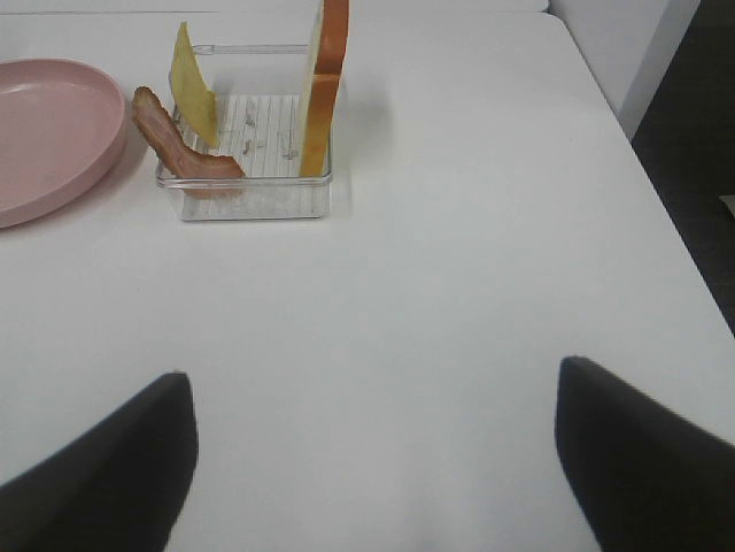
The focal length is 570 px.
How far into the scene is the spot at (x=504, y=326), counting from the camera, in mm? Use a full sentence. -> The camera is separated from the spot at (x=504, y=326) by 412 mm.
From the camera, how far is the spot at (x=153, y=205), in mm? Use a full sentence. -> The distance from the camera to the spot at (x=153, y=205) is 480 mm.
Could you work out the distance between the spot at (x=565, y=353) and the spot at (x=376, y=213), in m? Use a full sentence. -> The spot at (x=565, y=353) and the spot at (x=376, y=213) sit about 0.185 m from each other.
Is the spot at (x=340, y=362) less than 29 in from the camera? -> yes
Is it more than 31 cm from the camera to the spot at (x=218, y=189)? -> yes
